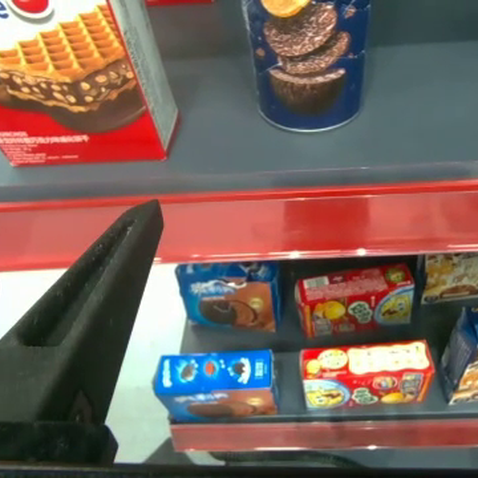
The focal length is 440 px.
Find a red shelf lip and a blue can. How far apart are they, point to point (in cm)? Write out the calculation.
Red shelf lip: pixel (450, 432), depth: about 53.0 cm
Blue can: pixel (306, 39), depth: about 22.2 cm
Offset in the image plane: about 38.6 cm
Depth offset = 53.0 - 22.2 = 30.8 cm
Total distance = sqrt(offset in the image plane^2 + depth offset^2) = sqrt(38.6^2 + 30.8^2) = 49.4 cm
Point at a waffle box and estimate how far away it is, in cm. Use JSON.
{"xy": [49, 65], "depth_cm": 21.3}
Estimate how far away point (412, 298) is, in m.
0.606
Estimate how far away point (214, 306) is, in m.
0.593
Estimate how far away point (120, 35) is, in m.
0.203
